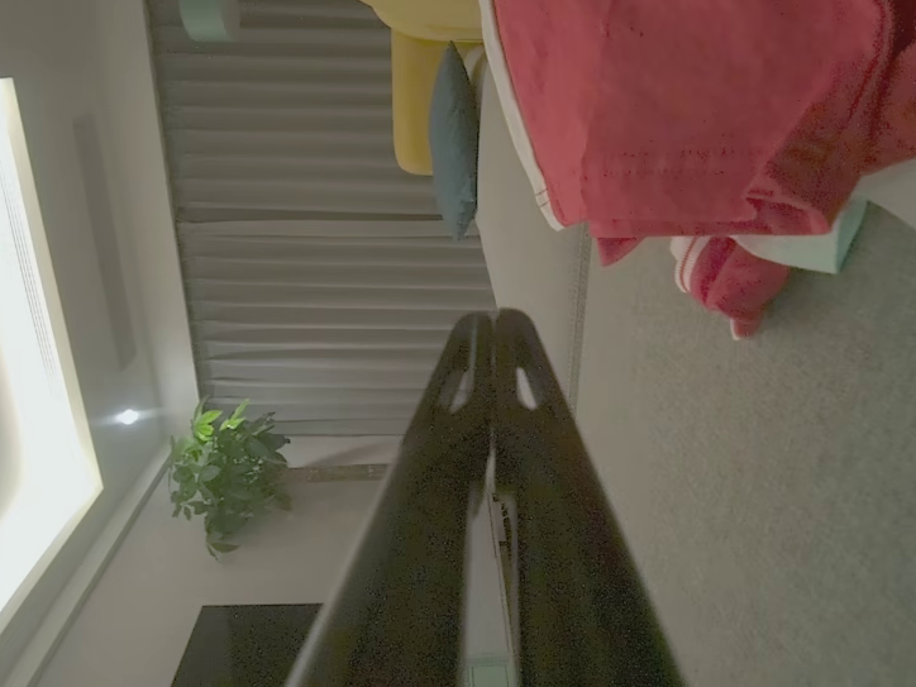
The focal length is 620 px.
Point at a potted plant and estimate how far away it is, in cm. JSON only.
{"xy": [224, 473], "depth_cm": 353.8}
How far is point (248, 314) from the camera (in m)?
4.19
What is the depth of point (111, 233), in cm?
375.0
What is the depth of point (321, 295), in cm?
418.1
